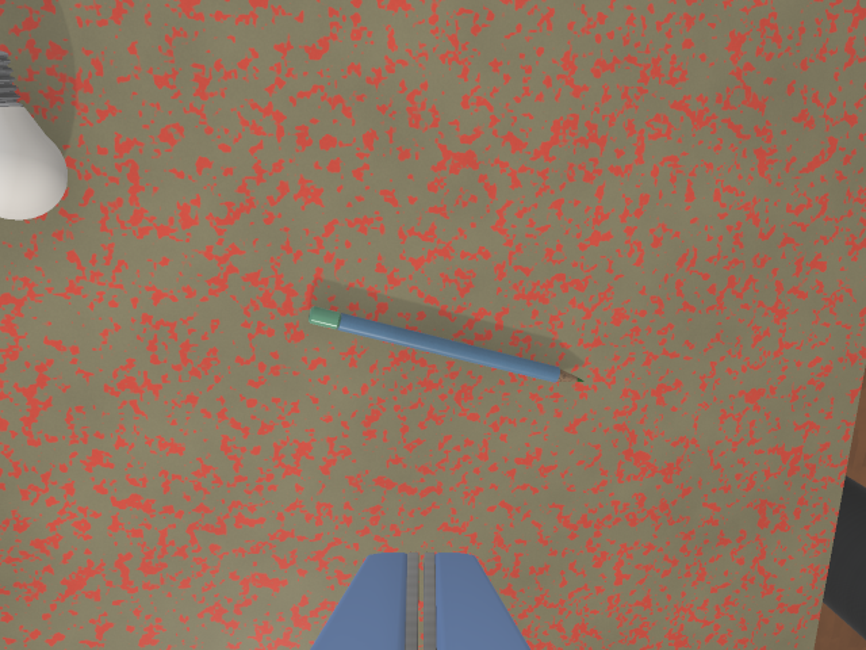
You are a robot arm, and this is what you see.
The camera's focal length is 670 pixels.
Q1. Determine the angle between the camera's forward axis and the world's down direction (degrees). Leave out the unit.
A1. 18

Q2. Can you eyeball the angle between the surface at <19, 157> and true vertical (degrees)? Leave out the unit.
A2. 56

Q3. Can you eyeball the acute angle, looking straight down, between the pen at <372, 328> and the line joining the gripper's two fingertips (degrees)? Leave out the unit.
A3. 16

